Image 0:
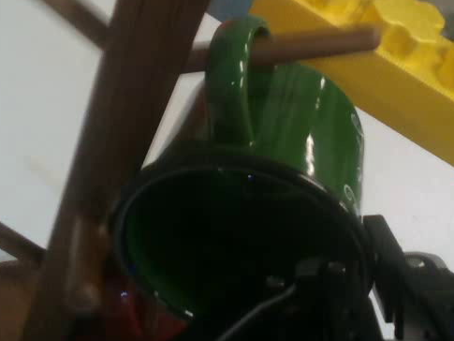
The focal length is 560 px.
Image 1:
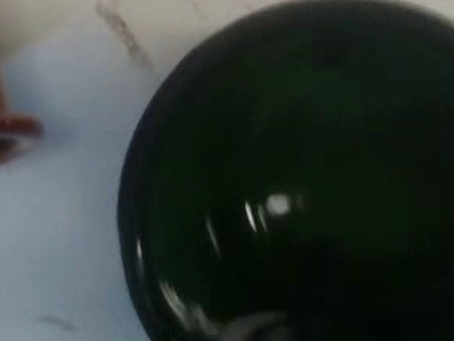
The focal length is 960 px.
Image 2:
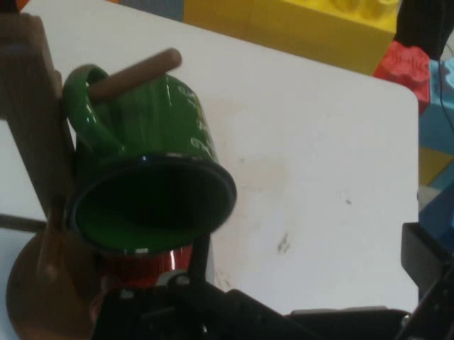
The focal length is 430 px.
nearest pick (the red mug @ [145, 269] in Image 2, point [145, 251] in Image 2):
Point [145, 251] in Image 2.
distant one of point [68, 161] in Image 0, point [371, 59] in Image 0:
Point [371, 59] in Image 0.
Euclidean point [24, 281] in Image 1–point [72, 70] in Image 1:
62 millimeters.
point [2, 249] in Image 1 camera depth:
291 millimeters.
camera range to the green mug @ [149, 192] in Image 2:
272 millimeters.
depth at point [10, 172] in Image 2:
491 millimeters.
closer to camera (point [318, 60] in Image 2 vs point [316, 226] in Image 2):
Point [316, 226] in Image 2.
